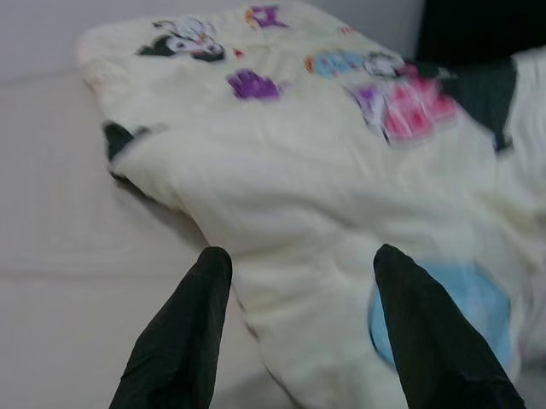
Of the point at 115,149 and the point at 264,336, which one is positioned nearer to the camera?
the point at 264,336

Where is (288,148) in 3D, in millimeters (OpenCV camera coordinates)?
(10, -46, 293)

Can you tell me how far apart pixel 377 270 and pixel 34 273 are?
386 mm

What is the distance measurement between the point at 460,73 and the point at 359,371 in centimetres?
28.2

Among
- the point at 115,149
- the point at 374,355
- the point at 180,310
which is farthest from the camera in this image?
the point at 115,149

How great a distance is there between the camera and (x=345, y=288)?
0.253 meters

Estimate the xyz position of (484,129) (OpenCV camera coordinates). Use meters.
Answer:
(0.181, -0.065, 0.306)

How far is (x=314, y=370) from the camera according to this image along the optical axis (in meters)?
0.245

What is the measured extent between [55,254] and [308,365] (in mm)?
300

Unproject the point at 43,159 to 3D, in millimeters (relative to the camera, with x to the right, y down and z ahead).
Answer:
(-350, -66, 522)

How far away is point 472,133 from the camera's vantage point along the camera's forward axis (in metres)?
0.306

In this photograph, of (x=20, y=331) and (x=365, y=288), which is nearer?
(x=365, y=288)

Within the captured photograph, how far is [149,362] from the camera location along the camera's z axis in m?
0.062

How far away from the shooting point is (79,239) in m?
0.395

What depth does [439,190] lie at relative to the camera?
283mm

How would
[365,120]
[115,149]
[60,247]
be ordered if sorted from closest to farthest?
[365,120], [60,247], [115,149]

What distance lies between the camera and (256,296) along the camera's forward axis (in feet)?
0.918

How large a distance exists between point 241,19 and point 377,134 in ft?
2.280

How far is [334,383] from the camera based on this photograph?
0.769 feet

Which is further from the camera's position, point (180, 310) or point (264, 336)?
point (264, 336)

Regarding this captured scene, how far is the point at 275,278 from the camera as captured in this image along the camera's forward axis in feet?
0.900

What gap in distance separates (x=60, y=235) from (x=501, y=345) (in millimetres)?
432

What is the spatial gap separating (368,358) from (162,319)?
191 millimetres
